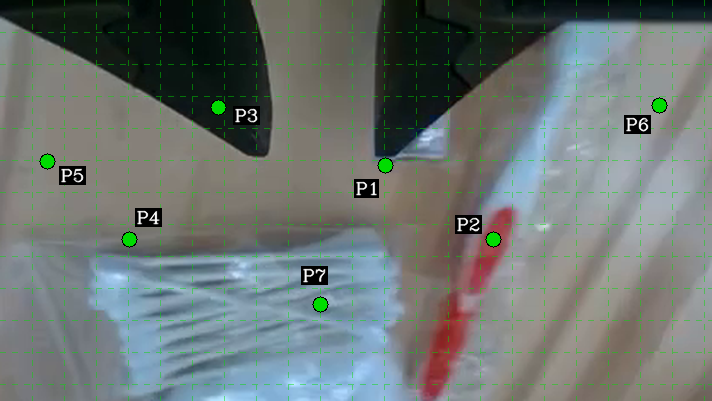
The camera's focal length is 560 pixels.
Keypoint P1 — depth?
About 14.9 cm

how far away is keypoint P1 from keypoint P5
About 8.1 cm

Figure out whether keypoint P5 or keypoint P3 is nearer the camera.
Keypoint P3

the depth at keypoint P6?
About 16.1 cm

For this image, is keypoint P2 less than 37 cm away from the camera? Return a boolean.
True

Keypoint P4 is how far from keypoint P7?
About 5.2 cm

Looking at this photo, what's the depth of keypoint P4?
About 14.0 cm

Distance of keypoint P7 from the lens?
About 15.2 cm

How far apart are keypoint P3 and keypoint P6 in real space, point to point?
About 13.6 cm

